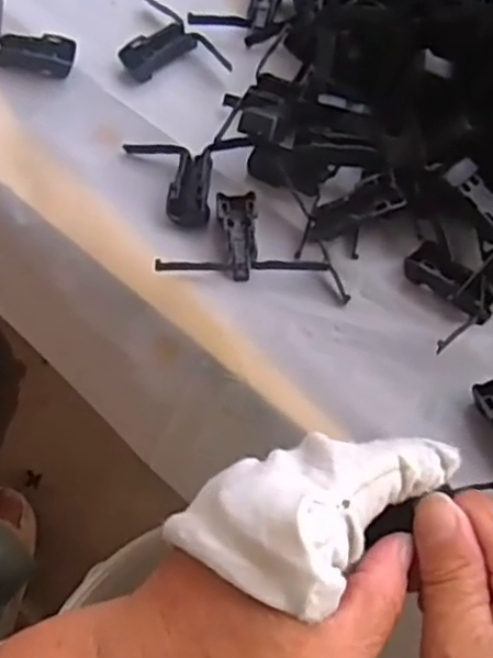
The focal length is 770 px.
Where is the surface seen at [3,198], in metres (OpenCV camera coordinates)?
(-0.134, -0.071, 0.430)

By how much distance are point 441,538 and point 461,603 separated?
2.2cm

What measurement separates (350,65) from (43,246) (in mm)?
193

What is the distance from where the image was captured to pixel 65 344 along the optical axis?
0.433 metres

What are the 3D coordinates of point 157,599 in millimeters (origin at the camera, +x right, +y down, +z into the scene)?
(-28, 86, 244)

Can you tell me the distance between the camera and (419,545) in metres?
0.263

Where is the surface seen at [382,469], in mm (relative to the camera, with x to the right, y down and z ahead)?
(44, 46, 249)

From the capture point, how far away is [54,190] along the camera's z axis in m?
0.422

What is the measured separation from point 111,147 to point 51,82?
0.066 metres

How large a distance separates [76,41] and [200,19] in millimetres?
77

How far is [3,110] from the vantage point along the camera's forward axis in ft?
1.495

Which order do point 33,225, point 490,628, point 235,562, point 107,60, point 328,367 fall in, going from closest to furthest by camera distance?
point 235,562
point 490,628
point 328,367
point 33,225
point 107,60

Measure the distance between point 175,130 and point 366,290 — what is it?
144 mm

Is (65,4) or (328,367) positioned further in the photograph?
(65,4)

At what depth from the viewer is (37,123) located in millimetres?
449

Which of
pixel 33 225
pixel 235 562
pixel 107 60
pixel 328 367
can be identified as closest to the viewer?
pixel 235 562

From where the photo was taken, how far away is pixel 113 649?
23.9 cm

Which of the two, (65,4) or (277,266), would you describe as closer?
(277,266)

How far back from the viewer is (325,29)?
0.420 meters

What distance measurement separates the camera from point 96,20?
49.0 centimetres

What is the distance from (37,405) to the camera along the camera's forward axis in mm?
875
